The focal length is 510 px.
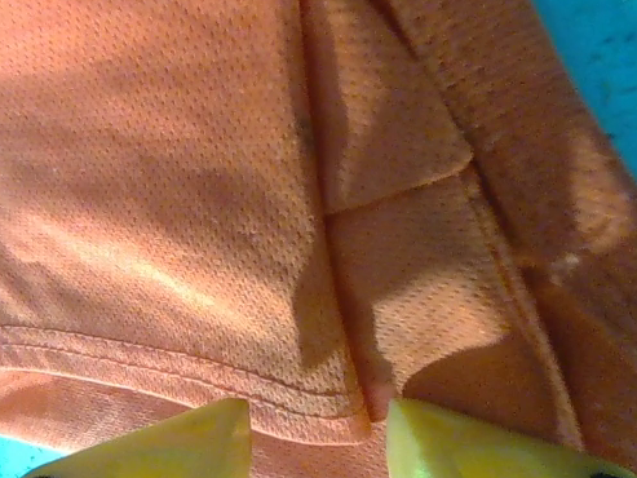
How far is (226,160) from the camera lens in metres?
0.076

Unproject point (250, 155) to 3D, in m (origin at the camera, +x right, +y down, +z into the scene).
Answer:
(-0.010, -0.012, 0.073)

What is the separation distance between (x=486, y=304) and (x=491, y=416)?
0.019 meters

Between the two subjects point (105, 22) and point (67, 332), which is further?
point (67, 332)

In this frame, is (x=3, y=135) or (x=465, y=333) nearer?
(x=465, y=333)

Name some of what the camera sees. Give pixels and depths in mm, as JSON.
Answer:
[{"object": "t-shirt", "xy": [128, 180], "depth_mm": 87}]

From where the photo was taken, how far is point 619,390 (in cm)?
6.7

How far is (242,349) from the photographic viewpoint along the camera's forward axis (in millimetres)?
94

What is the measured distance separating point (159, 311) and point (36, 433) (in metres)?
0.086

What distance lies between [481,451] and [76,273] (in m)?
0.089

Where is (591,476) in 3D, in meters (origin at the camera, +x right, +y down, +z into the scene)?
(0.034, 0.029, 0.063)

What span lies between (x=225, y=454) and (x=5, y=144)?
0.252ft

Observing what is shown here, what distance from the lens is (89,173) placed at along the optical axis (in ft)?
0.300

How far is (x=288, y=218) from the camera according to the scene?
0.074 metres

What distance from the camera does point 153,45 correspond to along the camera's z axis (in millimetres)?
74

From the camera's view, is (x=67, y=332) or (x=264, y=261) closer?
(x=264, y=261)

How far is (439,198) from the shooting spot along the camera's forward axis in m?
0.066

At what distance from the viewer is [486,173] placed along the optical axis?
6.4 cm
